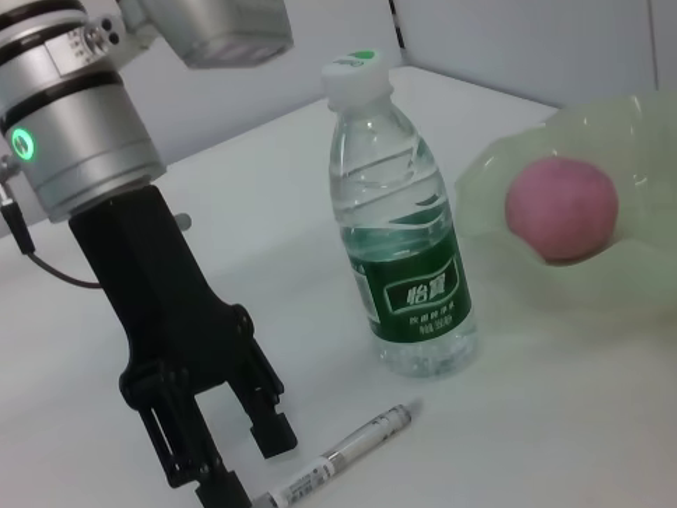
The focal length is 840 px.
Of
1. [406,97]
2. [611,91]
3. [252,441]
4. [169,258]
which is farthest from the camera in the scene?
[406,97]

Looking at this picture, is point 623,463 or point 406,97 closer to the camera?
point 623,463

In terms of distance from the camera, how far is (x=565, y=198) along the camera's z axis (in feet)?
1.641

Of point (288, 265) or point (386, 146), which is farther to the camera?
point (288, 265)

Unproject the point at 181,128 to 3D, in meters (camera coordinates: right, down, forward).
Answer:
(-0.167, -0.134, 0.912)

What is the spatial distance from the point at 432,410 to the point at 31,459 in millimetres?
246

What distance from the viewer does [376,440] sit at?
1.429 feet

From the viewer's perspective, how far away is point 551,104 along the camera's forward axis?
0.762 metres

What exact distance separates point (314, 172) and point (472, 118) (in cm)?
15.5

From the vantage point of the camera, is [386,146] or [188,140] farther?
[188,140]

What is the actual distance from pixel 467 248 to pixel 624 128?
133 mm

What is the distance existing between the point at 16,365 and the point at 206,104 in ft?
1.289

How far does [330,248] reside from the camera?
64.0 cm

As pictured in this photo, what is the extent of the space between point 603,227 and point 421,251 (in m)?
0.141

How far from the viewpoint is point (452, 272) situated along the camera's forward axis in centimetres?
44.7

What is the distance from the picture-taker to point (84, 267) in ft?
2.400

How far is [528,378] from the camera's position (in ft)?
1.476

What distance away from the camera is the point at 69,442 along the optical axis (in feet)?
1.690

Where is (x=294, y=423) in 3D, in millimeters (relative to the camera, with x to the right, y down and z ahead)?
(-25, 95, 472)

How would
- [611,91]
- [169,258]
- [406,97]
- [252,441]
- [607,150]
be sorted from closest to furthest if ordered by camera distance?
[169,258]
[252,441]
[607,150]
[611,91]
[406,97]

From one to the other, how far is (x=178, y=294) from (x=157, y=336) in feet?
0.068

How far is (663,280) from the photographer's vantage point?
0.445 meters

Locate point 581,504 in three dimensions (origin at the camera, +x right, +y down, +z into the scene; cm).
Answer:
(10.6, 11.0, 36.8)
